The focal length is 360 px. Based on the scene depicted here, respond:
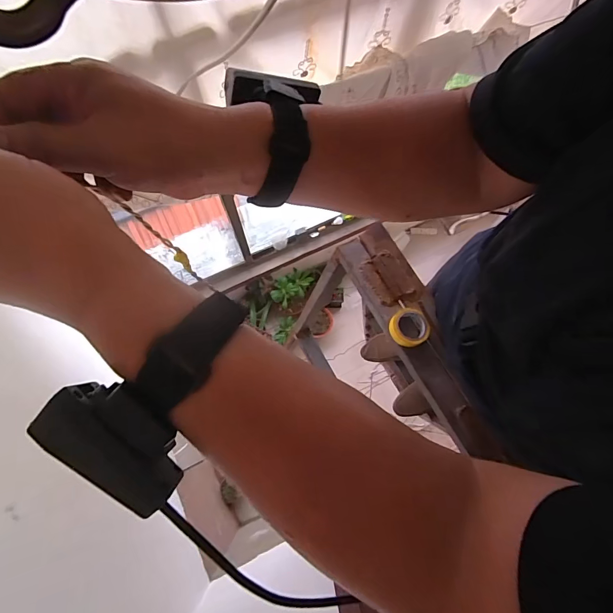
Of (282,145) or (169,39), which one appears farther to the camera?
(169,39)

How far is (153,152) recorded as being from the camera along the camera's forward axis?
0.716 ft

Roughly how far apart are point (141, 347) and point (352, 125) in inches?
8.42

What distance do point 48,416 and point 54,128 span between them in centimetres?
15.1

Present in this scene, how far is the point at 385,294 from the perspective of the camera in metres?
0.539

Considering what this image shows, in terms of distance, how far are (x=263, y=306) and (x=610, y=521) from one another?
2509 mm

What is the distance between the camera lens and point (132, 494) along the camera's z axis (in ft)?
0.544

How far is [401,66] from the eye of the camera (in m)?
1.229

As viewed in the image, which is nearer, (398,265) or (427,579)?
(427,579)

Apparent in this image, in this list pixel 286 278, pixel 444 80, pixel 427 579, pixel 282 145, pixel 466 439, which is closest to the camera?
pixel 427 579

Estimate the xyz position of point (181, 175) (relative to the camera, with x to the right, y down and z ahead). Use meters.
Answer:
(-0.079, -0.083, 0.230)

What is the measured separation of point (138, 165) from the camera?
218 millimetres

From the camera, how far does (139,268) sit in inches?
6.77

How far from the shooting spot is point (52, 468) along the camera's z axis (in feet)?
3.228

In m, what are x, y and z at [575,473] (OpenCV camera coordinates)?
(0.170, 0.106, 0.230)

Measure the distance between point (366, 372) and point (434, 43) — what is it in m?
2.050

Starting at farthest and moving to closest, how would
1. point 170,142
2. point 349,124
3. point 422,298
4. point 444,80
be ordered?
1. point 444,80
2. point 422,298
3. point 349,124
4. point 170,142

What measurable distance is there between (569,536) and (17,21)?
364 mm

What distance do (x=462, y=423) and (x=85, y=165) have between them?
49.7cm

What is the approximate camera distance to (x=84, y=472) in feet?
0.547

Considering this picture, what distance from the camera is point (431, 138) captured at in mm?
285

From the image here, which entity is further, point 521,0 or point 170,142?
point 521,0

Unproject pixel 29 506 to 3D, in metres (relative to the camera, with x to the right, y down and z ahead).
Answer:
(-0.687, 0.495, 0.902)
